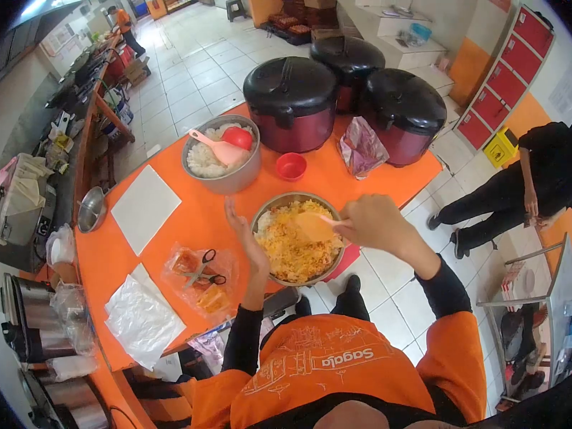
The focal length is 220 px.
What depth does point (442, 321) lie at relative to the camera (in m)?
0.242

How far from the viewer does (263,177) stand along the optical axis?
670 millimetres

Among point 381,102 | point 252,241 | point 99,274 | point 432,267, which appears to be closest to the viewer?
point 432,267

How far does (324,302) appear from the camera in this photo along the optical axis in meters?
1.303

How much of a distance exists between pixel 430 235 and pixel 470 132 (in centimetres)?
135.9

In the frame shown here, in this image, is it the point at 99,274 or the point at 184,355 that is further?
the point at 184,355

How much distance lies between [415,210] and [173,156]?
1.628 metres

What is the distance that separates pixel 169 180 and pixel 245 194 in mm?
305

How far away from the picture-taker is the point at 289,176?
2.094 ft

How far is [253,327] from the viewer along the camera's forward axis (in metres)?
0.391

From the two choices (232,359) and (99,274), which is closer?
(232,359)

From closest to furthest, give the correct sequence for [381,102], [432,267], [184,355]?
1. [432,267]
2. [381,102]
3. [184,355]

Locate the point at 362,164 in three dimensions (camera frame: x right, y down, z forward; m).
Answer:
(0.226, -0.148, 0.607)

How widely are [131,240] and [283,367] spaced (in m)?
0.676

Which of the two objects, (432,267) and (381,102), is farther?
(381,102)

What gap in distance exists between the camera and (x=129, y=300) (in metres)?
0.552

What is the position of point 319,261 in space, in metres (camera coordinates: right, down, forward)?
(0.076, 0.107, 0.488)

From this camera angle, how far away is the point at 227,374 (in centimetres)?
31.3

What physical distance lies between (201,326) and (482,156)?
2.965 m

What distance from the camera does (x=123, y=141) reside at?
191.5cm

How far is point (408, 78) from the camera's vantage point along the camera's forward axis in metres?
0.482

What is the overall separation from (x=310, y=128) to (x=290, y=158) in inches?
4.12

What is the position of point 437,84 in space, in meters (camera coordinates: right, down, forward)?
(1.543, -1.335, 1.536)
